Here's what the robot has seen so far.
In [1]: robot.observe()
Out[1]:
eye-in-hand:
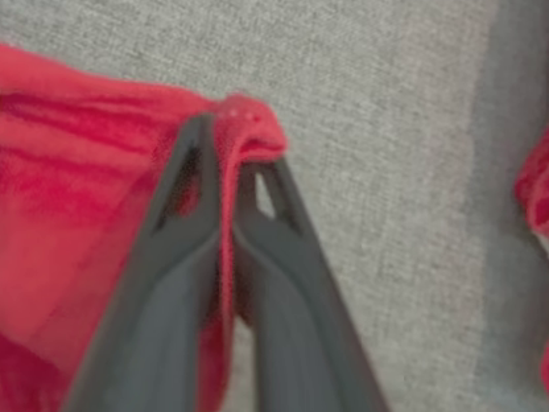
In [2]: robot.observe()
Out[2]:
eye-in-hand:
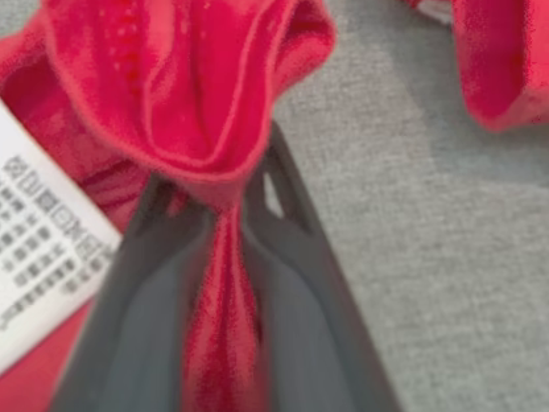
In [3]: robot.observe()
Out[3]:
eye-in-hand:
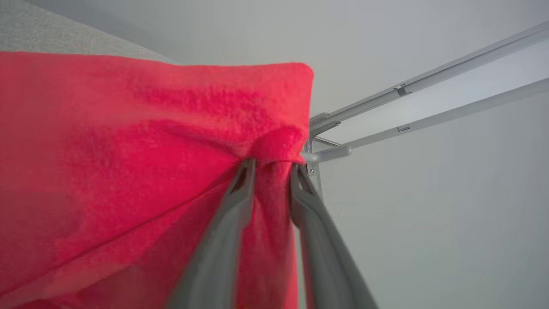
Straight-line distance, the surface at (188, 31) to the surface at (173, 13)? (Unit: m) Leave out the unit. 0.043
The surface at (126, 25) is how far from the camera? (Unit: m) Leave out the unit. 0.424
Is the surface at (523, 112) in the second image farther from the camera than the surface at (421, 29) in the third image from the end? No
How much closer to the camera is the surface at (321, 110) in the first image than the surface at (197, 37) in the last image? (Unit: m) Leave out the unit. 0.321
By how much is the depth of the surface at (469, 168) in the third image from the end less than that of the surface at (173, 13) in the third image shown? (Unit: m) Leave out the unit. 0.252
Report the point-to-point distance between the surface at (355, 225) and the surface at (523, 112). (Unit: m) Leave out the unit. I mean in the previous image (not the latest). 0.043
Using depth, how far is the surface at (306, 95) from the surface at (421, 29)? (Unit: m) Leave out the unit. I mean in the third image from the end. 0.042
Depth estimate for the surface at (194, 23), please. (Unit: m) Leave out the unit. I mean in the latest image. 0.445
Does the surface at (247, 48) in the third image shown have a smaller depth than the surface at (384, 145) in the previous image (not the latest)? No
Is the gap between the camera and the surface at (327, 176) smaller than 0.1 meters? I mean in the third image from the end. No
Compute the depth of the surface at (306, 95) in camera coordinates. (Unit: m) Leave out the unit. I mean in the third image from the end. 0.156
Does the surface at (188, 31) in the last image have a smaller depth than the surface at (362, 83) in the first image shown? No
